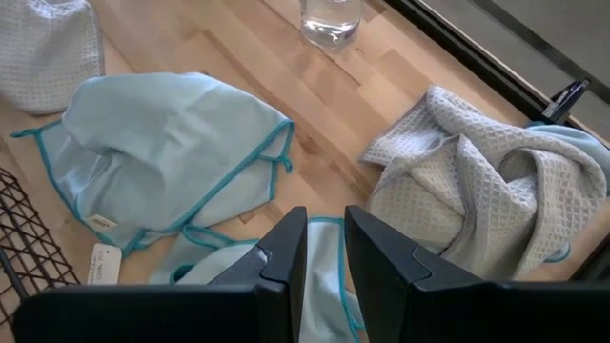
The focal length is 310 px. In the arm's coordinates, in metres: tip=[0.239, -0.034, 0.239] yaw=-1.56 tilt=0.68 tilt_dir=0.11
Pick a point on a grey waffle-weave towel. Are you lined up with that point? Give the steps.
Grey waffle-weave towel: pixel (490, 191)
Spot straight below the gripper: (331, 256)
Offset right in the image ≈ 0.143 m
Offset up in the image ≈ 0.053 m
Image right, in the arm's axes = (cos(yaw), sin(yaw)) = (cos(-1.56), sin(-1.56)) = (0.011, -1.000)
Image up, in the arm's axes = (-sin(yaw), cos(yaw)) = (1.000, 0.011)
Move = offset right × image right + offset up × image up = 0.143 × (0.011, -1.000) + 0.053 × (1.000, 0.011) = (0.055, -0.142) m
Goal = tip + move = (0.239, -0.034) + (0.055, -0.142) = (0.294, -0.176) m
Length of the move = √(0.055² + (-0.142)²) = 0.152 m
Lined up (within 0.02 m)? 0.152 ≥ 0.02, so no
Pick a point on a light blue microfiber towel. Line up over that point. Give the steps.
Light blue microfiber towel: pixel (164, 148)
Spot straight below the gripper: (331, 256)
Offset right in the image ≈ -0.175 m
Offset up in the image ≈ 0.108 m
Image right, in the arm's axes = (cos(yaw), sin(yaw)) = (cos(-1.56), sin(-1.56)) = (0.011, -1.000)
Image up, in the arm's axes = (-sin(yaw), cos(yaw)) = (1.000, 0.011)
Move = offset right × image right + offset up × image up = -0.175 × (0.011, -1.000) + 0.108 × (1.000, 0.011) = (0.106, 0.176) m
Goal = tip + move = (0.239, -0.034) + (0.106, 0.176) = (0.345, 0.142) m
Length of the move = √(0.106² + 0.176²) = 0.205 m
Lined up before the move (within 0.02 m)? 0.205 ≥ 0.02, so no
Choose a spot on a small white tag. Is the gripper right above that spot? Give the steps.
Small white tag: pixel (105, 267)
Spot straight below the gripper: (331, 256)
Offset right in the image ≈ -0.255 m
Offset up in the image ≈ -0.012 m
Image right, in the arm's axes = (cos(yaw), sin(yaw)) = (cos(-1.56), sin(-1.56)) = (0.011, -1.000)
Image up, in the arm's axes = (-sin(yaw), cos(yaw)) = (1.000, 0.011)
Move = offset right × image right + offset up × image up = -0.255 × (0.011, -1.000) + (-0.012) × (1.000, 0.011) = (-0.015, 0.255) m
Goal = tip + move = (0.239, -0.034) + (-0.015, 0.255) = (0.224, 0.221) m
Length of the move = √((-0.015)² + 0.255²) = 0.255 m
Lined up (within 0.02 m)? 0.255 ≥ 0.02, so no
